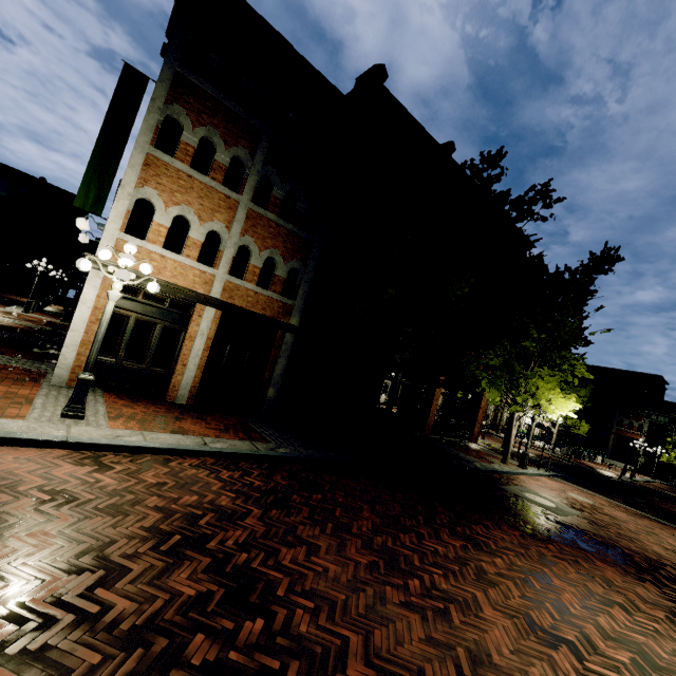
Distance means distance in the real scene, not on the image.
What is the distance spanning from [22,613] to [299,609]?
7.93 feet

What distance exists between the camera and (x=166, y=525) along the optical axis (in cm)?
441

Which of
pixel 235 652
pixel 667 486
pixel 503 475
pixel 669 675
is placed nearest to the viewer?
pixel 235 652

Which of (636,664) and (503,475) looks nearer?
(636,664)

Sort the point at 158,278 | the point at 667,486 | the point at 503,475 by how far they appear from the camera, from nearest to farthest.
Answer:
the point at 158,278
the point at 503,475
the point at 667,486

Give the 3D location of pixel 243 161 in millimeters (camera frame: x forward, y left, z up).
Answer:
(10852, 3035, 5680)

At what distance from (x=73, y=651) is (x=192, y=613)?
928 mm

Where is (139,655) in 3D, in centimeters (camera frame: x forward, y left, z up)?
(267, 157, -251)

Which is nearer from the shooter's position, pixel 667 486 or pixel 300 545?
pixel 300 545

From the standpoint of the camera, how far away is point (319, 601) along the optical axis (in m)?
3.84

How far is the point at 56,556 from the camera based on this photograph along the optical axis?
3.40 metres

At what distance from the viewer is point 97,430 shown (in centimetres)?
645

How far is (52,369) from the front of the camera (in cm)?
991

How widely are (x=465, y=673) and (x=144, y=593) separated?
330 centimetres

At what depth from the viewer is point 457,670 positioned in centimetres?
345

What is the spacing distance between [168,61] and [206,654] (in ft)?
40.8

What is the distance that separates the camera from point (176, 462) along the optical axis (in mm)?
6414

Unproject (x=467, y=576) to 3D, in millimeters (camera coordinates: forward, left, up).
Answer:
(5348, -2047, -3768)

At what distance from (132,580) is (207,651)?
1.10 m

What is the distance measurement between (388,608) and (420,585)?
899 millimetres

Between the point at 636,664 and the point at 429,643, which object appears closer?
the point at 429,643

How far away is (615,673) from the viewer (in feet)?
13.4

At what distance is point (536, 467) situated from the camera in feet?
63.7
